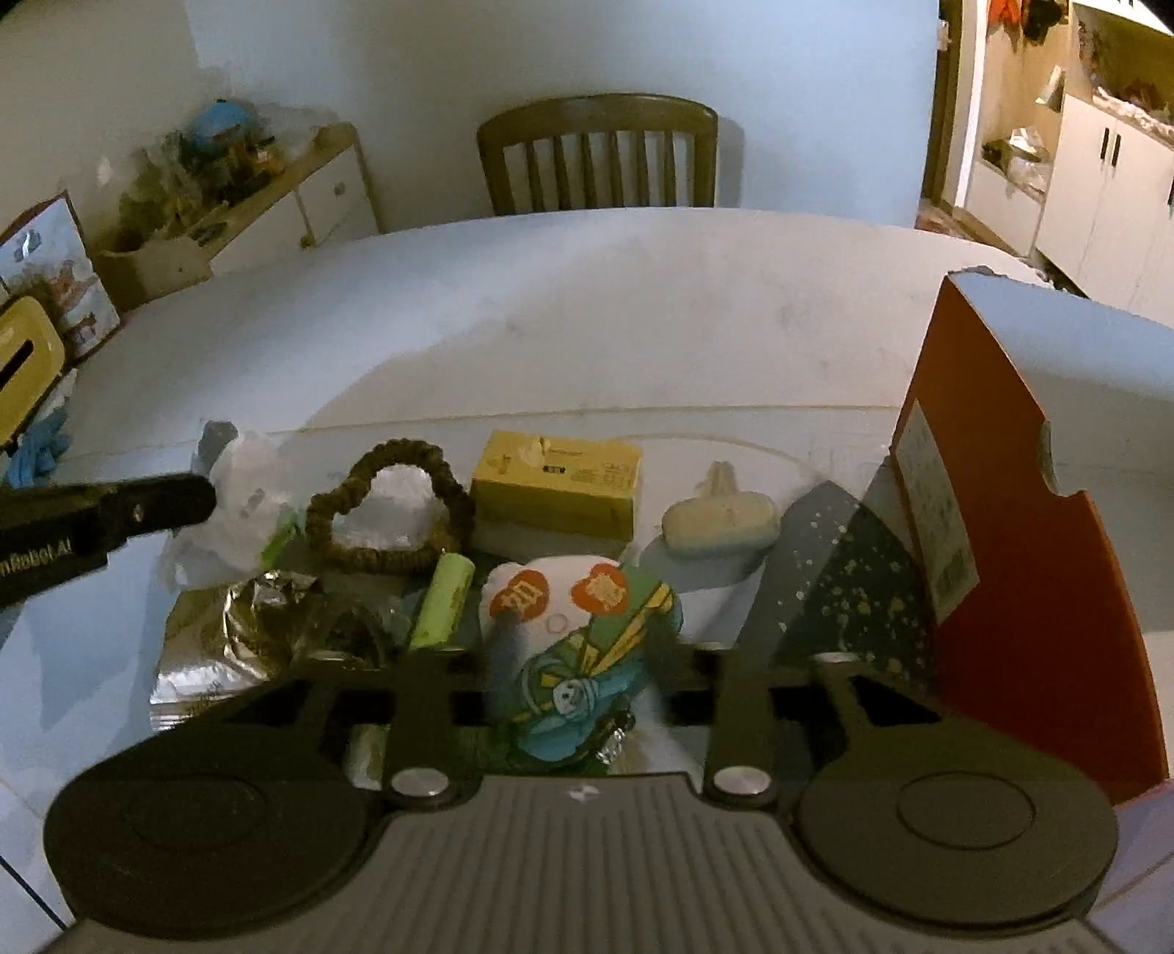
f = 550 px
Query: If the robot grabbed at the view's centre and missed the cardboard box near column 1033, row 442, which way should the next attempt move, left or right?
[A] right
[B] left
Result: [A]
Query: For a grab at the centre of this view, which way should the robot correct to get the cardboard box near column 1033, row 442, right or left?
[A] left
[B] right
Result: [B]
